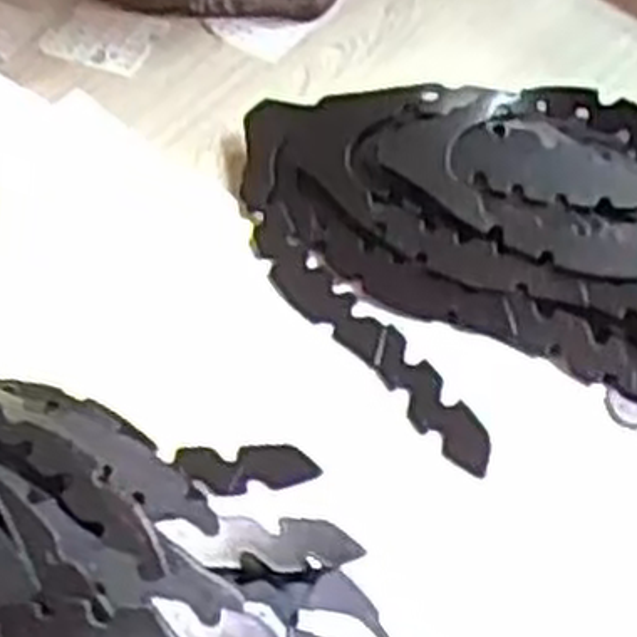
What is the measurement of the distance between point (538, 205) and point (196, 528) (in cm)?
24.0

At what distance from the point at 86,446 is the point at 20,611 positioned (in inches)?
4.22

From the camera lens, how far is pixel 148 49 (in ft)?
2.520

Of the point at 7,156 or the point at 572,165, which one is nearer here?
the point at 572,165

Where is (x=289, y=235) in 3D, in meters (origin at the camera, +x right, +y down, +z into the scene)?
(-0.015, -0.043, 0.655)

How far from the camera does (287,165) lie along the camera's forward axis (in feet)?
2.177

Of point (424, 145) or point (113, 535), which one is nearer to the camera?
point (113, 535)

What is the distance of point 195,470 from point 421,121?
219 mm

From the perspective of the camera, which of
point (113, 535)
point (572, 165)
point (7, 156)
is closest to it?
point (113, 535)

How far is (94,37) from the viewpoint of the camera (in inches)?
30.91

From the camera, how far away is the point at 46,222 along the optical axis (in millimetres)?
677

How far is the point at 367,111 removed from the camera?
0.680 m

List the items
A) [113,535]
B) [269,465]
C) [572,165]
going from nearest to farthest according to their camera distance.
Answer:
1. [113,535]
2. [269,465]
3. [572,165]

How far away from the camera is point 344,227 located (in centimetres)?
64.4

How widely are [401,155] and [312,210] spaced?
53mm

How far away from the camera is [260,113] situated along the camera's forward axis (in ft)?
2.290

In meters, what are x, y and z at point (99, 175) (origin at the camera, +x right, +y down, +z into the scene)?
(-0.116, -0.076, 0.675)

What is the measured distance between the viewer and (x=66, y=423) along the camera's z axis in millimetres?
557

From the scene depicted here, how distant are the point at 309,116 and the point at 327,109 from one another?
0.53 inches

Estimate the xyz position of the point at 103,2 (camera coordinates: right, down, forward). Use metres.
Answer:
(-0.136, -0.199, 0.799)

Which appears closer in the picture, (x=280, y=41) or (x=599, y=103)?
(x=599, y=103)

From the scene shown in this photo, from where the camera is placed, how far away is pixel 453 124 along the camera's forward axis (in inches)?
25.96

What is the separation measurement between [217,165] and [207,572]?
0.286 m
